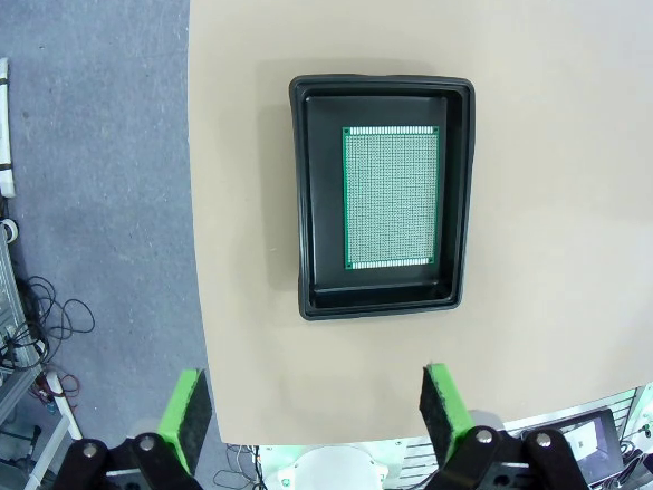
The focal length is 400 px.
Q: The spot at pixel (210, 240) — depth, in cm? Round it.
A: 33 centimeters, roughly.
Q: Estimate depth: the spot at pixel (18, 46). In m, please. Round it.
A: It's about 0.92 meters away.
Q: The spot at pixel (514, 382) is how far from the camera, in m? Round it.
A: 0.41 meters.
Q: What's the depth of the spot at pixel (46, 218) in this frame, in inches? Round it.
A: 45 inches from the camera.
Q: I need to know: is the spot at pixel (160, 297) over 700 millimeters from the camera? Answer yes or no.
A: yes
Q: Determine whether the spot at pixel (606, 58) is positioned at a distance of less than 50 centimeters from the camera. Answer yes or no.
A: yes
